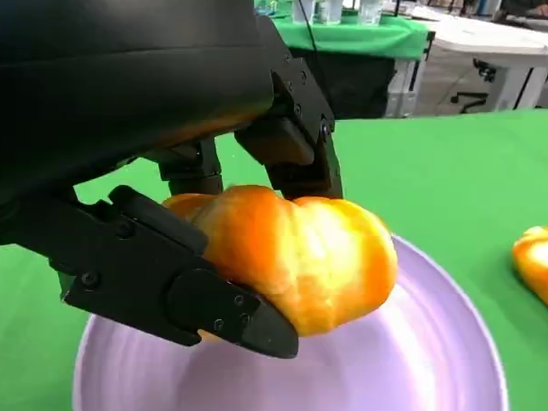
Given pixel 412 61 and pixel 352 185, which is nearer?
pixel 352 185

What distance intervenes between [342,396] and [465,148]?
1.334ft

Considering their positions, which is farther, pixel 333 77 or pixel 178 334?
pixel 333 77

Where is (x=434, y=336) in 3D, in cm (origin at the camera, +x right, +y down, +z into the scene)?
(8.9, 7.3, 19.3)

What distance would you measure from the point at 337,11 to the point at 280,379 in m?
0.834

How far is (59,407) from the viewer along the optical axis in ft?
0.544

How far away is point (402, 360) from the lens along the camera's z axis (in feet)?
0.617

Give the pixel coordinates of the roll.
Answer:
(297, 258)

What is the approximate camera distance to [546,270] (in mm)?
229

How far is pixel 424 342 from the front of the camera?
194mm

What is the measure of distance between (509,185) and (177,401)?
0.384 metres

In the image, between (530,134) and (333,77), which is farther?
(333,77)

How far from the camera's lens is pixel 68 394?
0.563 ft

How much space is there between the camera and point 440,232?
0.976ft

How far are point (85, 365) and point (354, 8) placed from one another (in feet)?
3.102

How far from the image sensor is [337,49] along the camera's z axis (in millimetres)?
798

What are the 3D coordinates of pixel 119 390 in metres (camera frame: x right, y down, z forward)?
(-0.072, 0.087, 0.165)

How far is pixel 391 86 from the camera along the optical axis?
891 millimetres
